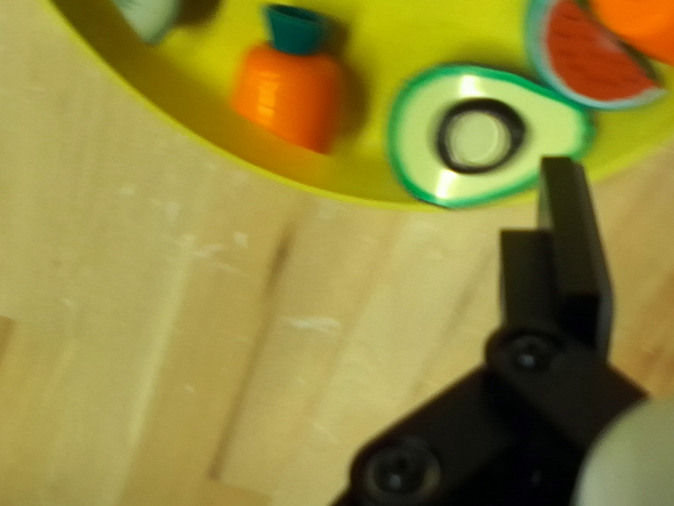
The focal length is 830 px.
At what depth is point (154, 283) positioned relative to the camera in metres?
0.360

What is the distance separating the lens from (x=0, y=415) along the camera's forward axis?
1.382 feet

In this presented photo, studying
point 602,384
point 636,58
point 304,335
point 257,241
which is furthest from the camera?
point 304,335

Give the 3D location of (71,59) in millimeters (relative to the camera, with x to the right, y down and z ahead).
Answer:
(-91, -68, 306)

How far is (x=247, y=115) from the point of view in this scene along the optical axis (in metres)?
0.266

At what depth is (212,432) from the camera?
40.8cm

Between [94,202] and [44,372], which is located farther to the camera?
[44,372]

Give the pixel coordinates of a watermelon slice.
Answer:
(587, 52)

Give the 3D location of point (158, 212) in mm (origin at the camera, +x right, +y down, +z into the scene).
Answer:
(-68, -16, 338)

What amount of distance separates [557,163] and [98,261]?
261 mm

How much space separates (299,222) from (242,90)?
0.254ft

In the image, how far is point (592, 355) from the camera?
99mm

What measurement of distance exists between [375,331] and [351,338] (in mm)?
11

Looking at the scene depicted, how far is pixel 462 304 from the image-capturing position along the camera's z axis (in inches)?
13.40

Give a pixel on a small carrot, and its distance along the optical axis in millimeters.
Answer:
(290, 92), 260 millimeters

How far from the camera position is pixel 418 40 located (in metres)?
0.274

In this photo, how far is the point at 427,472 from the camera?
9.3cm

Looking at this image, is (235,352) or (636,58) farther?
(235,352)

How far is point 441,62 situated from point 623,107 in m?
0.064
